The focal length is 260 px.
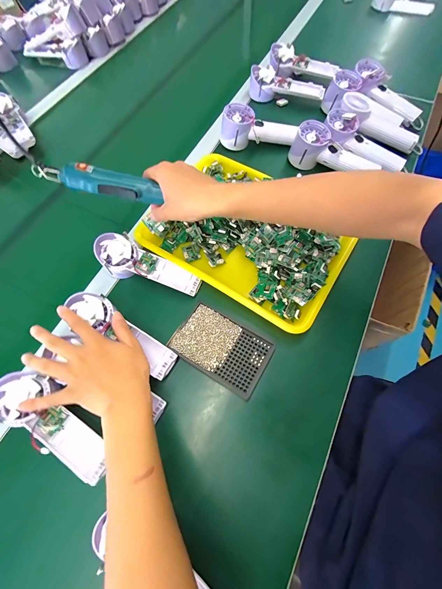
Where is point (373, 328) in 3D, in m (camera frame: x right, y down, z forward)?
(0.433, 0.095, 0.730)

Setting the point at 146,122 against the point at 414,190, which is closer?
the point at 414,190

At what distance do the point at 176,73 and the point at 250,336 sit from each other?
3.993 feet

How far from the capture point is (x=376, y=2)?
71.8 cm

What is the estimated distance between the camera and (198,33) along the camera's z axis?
40.85 inches

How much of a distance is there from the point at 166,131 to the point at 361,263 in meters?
1.179

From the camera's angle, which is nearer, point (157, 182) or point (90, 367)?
point (90, 367)

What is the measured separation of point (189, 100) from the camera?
1209 millimetres

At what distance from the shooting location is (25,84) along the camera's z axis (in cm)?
73.7

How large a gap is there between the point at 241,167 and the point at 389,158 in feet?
0.935

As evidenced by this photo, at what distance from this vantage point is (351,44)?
84.8 cm

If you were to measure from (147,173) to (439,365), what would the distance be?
0.434 metres

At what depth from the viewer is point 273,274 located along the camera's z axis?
0.410m

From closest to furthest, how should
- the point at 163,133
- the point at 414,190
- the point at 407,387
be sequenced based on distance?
the point at 414,190 < the point at 407,387 < the point at 163,133

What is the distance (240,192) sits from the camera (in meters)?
0.313

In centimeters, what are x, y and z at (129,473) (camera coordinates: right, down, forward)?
(-8.4, 16.4, 23.6)

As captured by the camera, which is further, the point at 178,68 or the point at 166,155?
the point at 166,155

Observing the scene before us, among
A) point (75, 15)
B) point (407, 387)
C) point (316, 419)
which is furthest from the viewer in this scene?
point (75, 15)

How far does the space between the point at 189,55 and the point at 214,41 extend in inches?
5.87

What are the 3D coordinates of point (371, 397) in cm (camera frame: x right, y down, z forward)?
(23.0, 15.8, 39.4)

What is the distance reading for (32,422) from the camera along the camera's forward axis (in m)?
0.331

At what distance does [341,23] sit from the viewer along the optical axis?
2.654 ft

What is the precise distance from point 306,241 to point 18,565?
0.727 metres
